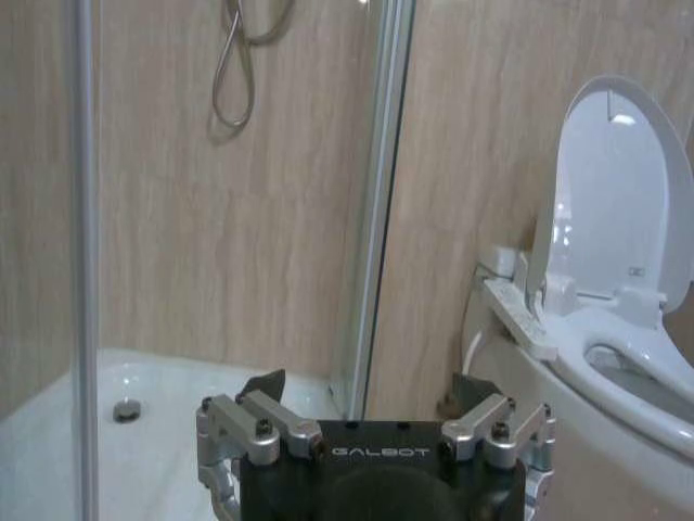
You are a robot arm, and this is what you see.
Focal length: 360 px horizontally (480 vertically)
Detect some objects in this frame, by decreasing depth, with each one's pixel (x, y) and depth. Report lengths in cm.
1. glass shower door: [246, 149]; 108.4 cm
2. metal drain cover: [127, 410]; 96.1 cm
3. white toilet: [573, 323]; 88.8 cm
4. glass shower door: [47, 442]; 83.2 cm

